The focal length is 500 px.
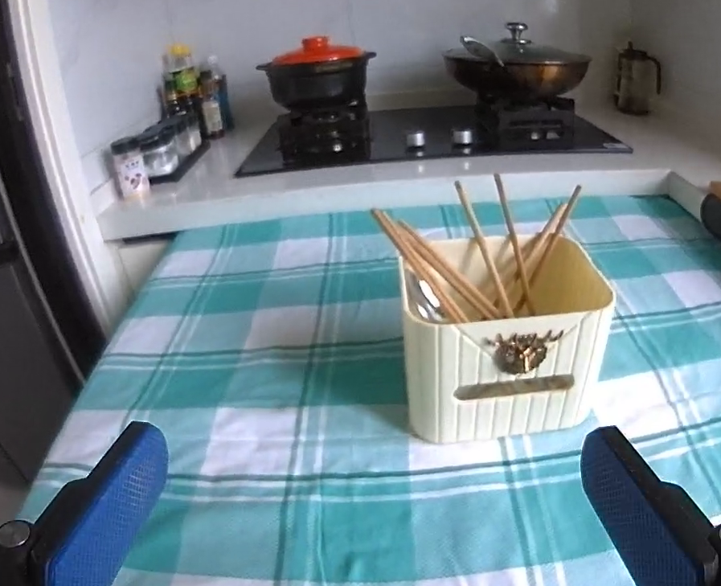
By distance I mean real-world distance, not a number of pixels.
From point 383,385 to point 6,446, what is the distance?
1.230 meters

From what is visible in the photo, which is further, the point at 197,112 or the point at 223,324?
the point at 197,112

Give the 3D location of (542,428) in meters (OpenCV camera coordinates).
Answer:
(0.154, 0.115, 0.390)

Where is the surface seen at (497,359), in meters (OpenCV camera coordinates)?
(0.098, 0.048, 0.347)

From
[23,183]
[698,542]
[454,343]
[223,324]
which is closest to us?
[698,542]

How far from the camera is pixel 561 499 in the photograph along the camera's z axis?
1.098 ft

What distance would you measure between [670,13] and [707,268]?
77.2cm

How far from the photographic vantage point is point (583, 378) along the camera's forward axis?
1.183 ft

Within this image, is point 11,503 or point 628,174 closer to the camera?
point 628,174

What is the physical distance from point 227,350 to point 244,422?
12.0 cm

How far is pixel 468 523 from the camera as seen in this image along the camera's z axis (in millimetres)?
330

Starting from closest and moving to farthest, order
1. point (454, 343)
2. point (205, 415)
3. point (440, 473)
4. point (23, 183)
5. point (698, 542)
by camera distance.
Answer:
1. point (698, 542)
2. point (454, 343)
3. point (440, 473)
4. point (205, 415)
5. point (23, 183)

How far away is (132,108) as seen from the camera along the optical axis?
0.938 metres

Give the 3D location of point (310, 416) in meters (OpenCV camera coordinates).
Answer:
(-0.045, 0.112, 0.440)

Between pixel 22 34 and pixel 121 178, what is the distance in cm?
33.2

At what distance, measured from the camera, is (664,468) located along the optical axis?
13.24 inches

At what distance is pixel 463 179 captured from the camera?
762 mm

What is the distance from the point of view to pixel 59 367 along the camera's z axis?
0.904 metres

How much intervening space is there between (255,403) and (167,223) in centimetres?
47.9

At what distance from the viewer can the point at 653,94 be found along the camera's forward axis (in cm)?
104.8

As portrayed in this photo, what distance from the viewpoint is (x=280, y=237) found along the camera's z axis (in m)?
0.755

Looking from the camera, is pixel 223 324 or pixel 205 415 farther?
pixel 223 324

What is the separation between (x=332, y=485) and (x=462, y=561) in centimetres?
12.1
